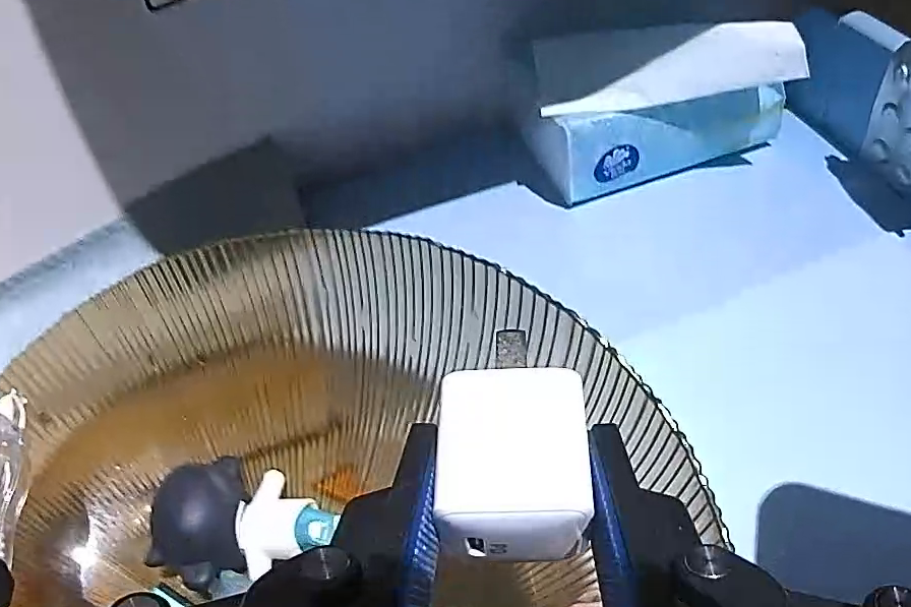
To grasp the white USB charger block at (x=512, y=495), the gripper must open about 2.5 centimeters.
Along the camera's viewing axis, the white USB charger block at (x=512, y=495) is 9.7 centimeters out.
